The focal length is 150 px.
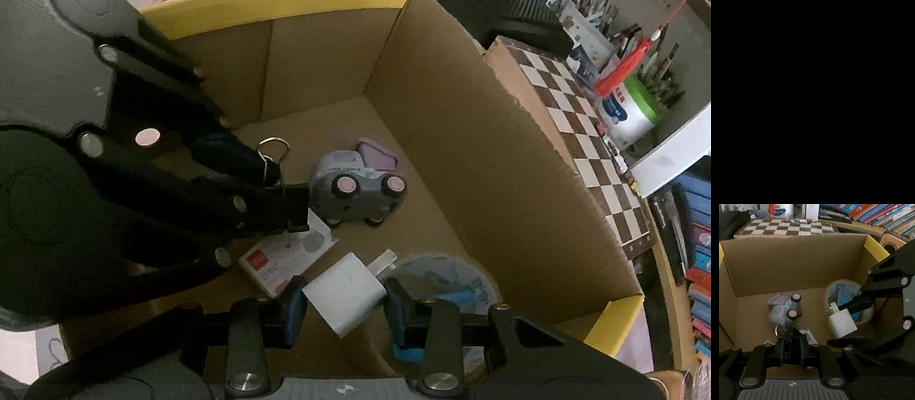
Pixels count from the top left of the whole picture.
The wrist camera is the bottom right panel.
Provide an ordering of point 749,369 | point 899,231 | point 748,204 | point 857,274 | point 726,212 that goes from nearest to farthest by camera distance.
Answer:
point 749,369 < point 857,274 < point 726,212 < point 748,204 < point 899,231

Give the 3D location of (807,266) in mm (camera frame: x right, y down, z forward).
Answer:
(-15, -56, 232)

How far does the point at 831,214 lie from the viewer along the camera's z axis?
1.494 feet

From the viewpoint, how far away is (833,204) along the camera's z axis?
1.501 ft

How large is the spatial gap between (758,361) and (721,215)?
0.549 m

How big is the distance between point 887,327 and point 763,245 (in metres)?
0.213

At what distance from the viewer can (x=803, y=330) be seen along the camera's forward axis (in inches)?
8.02

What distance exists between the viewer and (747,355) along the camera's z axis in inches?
3.31

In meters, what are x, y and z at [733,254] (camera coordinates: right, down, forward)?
(-0.115, -0.068, 0.175)

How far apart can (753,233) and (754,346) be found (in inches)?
11.26

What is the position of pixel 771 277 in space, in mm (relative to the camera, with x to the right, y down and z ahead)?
(-73, -40, 229)

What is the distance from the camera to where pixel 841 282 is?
0.796 ft

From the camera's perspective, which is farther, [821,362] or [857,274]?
[857,274]

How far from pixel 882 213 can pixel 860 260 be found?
15.97 inches

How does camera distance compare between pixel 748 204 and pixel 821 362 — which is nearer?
pixel 821 362

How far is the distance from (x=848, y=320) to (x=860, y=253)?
132 mm

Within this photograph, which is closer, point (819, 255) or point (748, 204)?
point (819, 255)

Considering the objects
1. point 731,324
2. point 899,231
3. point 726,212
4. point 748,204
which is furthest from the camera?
point 899,231

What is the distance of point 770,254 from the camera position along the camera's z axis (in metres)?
0.195

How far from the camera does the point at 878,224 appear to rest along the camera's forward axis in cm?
51.4

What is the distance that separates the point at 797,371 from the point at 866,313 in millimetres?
129

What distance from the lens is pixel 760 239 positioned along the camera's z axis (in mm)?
175

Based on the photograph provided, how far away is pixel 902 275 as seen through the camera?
0.385 ft
